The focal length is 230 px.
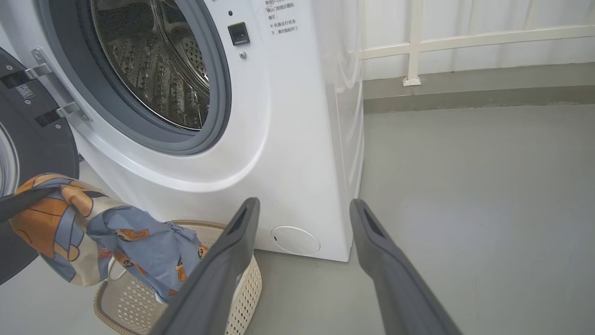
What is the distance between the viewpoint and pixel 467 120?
0.846m

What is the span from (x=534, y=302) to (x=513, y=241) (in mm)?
125

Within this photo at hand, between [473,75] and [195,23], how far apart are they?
45.62 inches

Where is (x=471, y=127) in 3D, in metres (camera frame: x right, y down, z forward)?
(0.622, -0.136, 0.811)

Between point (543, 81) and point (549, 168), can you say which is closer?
point (549, 168)

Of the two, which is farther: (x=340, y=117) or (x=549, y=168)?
(x=549, y=168)

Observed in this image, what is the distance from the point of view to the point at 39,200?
0.851 ft

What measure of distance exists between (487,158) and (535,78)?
0.522 metres

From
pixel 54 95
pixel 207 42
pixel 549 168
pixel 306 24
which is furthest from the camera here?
pixel 549 168

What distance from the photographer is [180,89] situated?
1.955 feet

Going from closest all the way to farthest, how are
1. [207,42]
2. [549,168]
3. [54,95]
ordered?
1. [207,42]
2. [54,95]
3. [549,168]

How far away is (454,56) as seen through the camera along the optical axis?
101.7 cm

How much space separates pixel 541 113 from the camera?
78.1cm

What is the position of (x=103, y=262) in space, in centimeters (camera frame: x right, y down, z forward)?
(-25.5, 12.9, 30.0)

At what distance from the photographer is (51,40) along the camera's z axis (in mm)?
346

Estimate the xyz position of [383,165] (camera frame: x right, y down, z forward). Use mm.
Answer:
(280, 0, 746)

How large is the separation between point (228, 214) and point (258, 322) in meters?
0.216

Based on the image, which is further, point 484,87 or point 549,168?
point 484,87

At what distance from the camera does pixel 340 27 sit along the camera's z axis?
32.5 centimetres

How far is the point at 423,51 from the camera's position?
3.362ft

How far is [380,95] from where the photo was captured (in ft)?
3.261

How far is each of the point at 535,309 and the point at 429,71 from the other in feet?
3.327

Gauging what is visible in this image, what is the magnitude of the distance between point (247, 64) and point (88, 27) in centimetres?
34.0
